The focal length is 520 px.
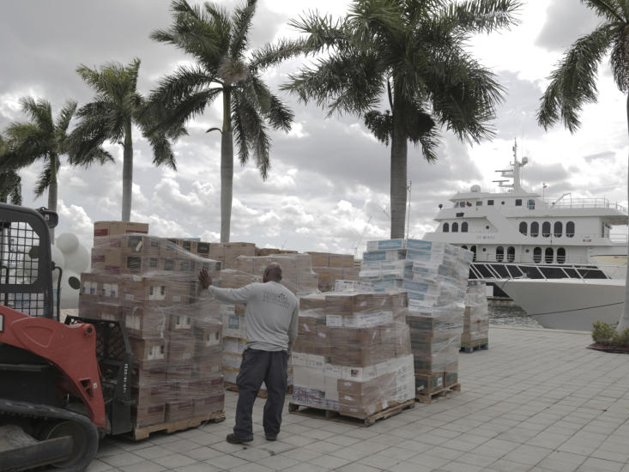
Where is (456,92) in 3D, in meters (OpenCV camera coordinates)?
(3.81, -3.85, 14.05)

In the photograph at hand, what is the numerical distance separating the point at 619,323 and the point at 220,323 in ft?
41.4

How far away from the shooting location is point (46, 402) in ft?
14.3

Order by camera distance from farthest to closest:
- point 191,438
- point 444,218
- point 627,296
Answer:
point 444,218
point 627,296
point 191,438

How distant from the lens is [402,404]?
7.01m

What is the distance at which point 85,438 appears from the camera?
4.49 metres

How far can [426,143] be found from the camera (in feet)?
54.4

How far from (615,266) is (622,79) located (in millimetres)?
13197

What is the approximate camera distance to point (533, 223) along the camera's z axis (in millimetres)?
36071

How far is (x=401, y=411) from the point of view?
7086mm

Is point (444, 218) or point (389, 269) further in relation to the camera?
point (444, 218)

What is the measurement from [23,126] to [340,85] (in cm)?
2114

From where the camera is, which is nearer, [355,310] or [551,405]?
[355,310]

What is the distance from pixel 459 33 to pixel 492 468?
1152 cm

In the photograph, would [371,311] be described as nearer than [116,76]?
Yes

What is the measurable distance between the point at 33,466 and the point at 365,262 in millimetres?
6119

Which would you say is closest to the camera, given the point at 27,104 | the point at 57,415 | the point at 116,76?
the point at 57,415

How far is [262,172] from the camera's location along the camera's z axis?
1949cm

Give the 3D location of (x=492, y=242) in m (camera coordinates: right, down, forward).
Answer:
(12.45, 0.45, 36.73)

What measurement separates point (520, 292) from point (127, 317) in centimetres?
1983

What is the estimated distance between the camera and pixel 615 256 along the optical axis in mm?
25906

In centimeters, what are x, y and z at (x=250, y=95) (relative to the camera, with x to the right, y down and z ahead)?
(-216, -471, 1745)

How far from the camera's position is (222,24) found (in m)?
17.3
